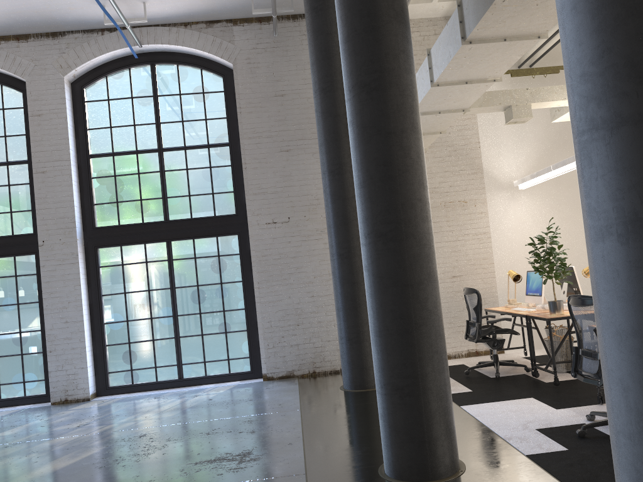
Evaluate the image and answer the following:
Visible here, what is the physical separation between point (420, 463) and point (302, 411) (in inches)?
98.3

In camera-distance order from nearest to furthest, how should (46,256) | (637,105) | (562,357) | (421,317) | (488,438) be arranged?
(637,105), (421,317), (488,438), (562,357), (46,256)

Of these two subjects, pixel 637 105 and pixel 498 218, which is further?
pixel 498 218

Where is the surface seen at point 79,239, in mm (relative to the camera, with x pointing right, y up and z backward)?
(-3550, 149, -8166)

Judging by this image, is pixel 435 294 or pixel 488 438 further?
pixel 488 438

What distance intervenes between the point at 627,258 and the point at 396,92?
3.14 metres

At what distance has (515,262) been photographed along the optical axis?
8.42 m

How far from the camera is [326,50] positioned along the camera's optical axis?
22.9 feet

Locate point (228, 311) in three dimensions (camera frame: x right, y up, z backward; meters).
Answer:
(-1.41, -0.94, -8.47)

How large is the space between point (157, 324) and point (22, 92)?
13.3ft

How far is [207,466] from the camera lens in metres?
4.49

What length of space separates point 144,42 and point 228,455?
20.6ft

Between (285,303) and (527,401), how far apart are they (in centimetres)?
380

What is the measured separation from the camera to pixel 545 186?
852cm

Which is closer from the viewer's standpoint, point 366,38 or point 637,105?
point 637,105

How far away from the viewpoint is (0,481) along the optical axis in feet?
15.3

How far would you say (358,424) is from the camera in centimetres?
527

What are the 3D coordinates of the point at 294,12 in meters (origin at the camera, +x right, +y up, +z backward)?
(-0.41, 3.57, -8.37)

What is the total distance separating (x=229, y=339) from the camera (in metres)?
8.44

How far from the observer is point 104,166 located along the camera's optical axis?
334 inches

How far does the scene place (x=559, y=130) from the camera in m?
8.58

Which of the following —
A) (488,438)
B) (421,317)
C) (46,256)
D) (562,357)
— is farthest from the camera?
(46,256)

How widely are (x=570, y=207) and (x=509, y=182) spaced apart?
102 centimetres
